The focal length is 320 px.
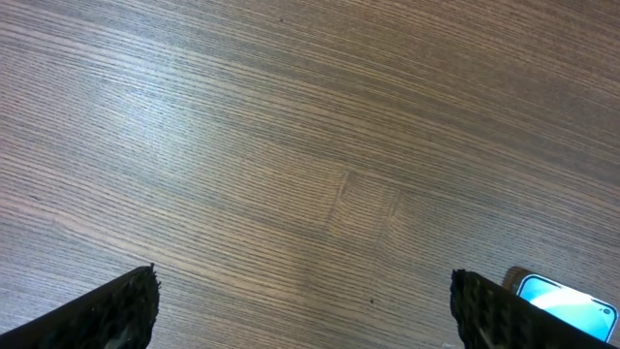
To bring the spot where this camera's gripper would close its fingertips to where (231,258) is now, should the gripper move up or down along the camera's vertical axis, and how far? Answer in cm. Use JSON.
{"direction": "down", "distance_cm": 2.0}

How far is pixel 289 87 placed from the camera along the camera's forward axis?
0.204m

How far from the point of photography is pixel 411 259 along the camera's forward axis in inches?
8.30

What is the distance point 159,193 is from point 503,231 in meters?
0.231

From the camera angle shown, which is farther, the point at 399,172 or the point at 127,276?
the point at 399,172

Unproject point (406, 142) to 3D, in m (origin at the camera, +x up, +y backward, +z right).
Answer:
(0.022, -0.208, 0.064)

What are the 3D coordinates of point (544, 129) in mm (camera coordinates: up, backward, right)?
(32, -213, 161)

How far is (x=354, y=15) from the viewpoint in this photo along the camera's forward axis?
0.670ft

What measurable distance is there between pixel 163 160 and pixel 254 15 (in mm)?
110

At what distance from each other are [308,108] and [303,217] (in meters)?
0.071

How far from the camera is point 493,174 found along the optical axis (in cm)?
21.2

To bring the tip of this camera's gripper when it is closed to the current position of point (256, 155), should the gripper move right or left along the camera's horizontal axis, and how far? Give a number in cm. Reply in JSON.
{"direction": "left", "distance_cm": 3.4}

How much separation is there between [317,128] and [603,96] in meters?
0.199

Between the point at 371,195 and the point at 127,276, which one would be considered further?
the point at 371,195

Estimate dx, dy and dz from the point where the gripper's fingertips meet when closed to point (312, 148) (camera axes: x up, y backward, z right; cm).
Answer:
(5.1, -11.0, 0.2)

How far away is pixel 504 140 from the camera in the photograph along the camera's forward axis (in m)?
0.212

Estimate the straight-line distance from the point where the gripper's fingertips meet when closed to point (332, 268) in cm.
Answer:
11.7

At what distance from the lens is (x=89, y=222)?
19.9cm

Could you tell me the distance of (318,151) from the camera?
20.6 cm

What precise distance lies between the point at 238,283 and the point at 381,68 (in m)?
0.169

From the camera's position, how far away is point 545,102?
0.212 metres

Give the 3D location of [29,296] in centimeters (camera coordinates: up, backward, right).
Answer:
(-7.7, -19.9, -17.9)

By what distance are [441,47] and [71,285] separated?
0.287 m

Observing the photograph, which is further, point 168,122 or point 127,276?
point 168,122

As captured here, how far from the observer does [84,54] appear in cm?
19.6
